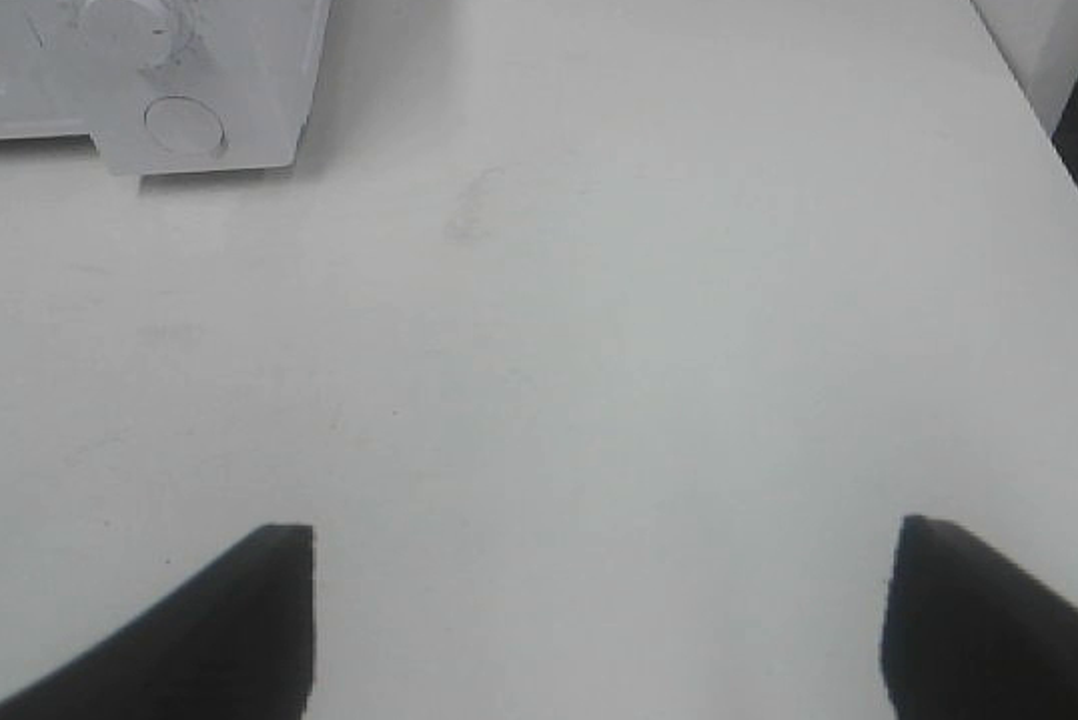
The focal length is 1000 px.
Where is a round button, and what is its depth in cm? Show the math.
Pixel: (185, 125)
Edges: (147, 126), (223, 126)
Apparent size = 223 - 147 = 76 px
Physical size ≈ 3.6 cm
Distance from the camera = focal length · physical size / apparent size = 1000 · 3.6 / 76 = 47.4 cm
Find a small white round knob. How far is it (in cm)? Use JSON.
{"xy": [131, 25], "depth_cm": 42.6}
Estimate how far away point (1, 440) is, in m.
0.43
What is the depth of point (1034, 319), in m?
0.46
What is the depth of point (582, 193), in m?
0.52
